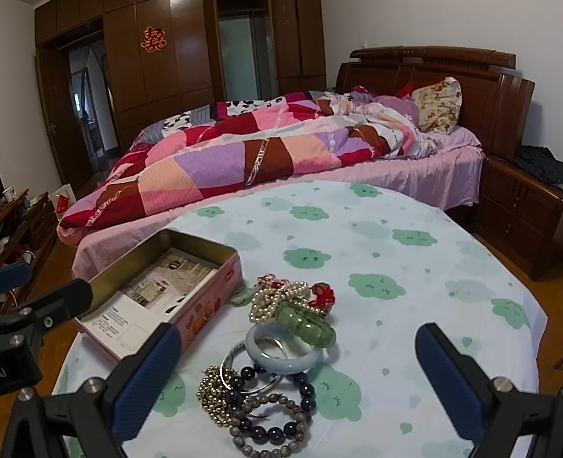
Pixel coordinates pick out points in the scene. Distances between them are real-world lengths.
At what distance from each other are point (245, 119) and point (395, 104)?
858 mm

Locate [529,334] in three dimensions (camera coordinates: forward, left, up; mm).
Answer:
(204, -276, -113)

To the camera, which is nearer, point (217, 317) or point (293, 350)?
point (293, 350)

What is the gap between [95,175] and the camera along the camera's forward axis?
3476 mm

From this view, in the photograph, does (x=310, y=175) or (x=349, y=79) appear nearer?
(x=310, y=175)

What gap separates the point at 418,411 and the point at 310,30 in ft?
12.541

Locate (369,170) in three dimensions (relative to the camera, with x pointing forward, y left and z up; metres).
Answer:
(1.076, -0.353, 0.239)

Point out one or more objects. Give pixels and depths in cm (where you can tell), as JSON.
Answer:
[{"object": "pale bangle", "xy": [282, 348]}, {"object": "green jade bracelet", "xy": [304, 320]}, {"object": "patchwork quilt", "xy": [258, 153], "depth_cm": 101.5}, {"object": "wooden nightstand", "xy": [529, 212], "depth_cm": 93.8}]

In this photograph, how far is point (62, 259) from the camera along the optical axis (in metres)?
1.594

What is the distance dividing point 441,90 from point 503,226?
87.1cm

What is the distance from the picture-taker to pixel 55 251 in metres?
1.709

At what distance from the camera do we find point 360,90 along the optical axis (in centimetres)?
217.2

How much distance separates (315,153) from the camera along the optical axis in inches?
42.42

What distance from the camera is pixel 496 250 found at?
3.853 feet

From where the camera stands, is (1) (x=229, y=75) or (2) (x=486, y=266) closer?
(2) (x=486, y=266)

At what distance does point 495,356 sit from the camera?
0.648 feet

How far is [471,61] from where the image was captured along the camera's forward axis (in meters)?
1.184

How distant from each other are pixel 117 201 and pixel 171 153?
0.345 meters
